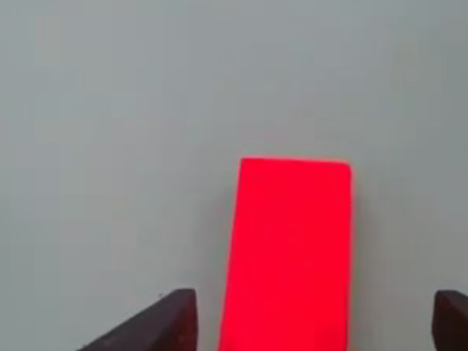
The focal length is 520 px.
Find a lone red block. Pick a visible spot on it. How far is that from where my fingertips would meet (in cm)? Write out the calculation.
Where the fingertips would meet: at (314, 320), depth ≈ 11.0 cm
Lone red block: at (287, 277), depth ≈ 13.2 cm
Ahead = object depth - fingertip depth = 13.2 - 11.0 = 2.2 cm
Right of the fingertips ≈ -0.5 cm
Down from the fingertips ≈ -0.7 cm
Distance = √(ahead² + right² + down²) = √(2.2² + (-0.5)² + (-0.7)²) = 2.4 cm
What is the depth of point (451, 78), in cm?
17.0
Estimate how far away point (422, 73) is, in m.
0.172
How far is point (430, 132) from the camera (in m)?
0.162
